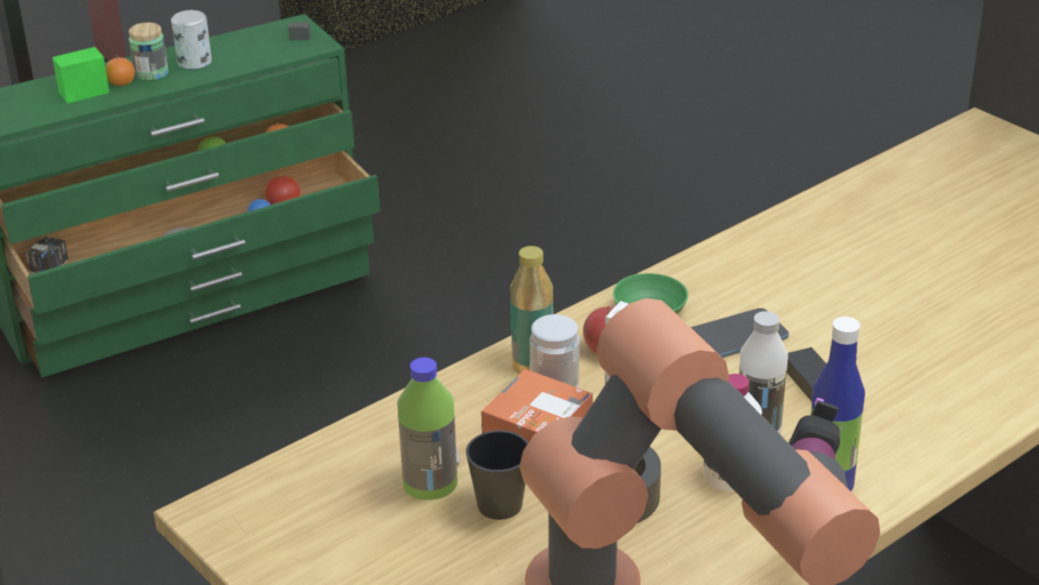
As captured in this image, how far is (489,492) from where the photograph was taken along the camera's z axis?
1.982m

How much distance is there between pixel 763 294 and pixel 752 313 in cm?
6.2

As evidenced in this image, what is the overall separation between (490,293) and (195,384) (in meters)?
0.715

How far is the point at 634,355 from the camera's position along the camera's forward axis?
173.7 centimetres

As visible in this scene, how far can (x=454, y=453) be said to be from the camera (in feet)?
6.662

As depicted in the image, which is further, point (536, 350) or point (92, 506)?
point (92, 506)

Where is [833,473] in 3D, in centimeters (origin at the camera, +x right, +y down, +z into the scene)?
(32.3, 18.6, 175.8)

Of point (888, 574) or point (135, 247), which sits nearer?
point (888, 574)

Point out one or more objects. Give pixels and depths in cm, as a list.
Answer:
- jar [555, 348]: 214.2 cm

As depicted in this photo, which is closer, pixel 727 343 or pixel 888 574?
pixel 727 343

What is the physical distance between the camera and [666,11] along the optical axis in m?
5.218

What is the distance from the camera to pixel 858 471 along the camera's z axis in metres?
2.074

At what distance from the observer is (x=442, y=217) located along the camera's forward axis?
423.7 cm

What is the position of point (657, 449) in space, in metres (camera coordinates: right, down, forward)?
(0.171, 0.194, 2.114)

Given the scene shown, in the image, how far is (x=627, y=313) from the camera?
5.814ft

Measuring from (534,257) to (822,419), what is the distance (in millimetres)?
472

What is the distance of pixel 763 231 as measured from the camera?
2532 mm

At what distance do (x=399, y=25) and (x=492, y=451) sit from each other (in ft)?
10.686
